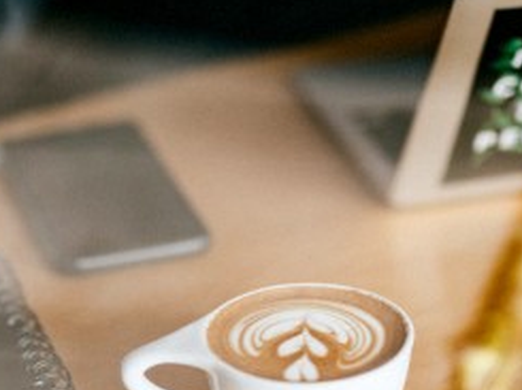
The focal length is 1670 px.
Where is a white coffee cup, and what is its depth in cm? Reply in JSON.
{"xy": [290, 378], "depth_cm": 61.3}
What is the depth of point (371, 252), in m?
0.775
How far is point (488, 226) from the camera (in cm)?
79.9
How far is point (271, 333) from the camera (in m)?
0.634
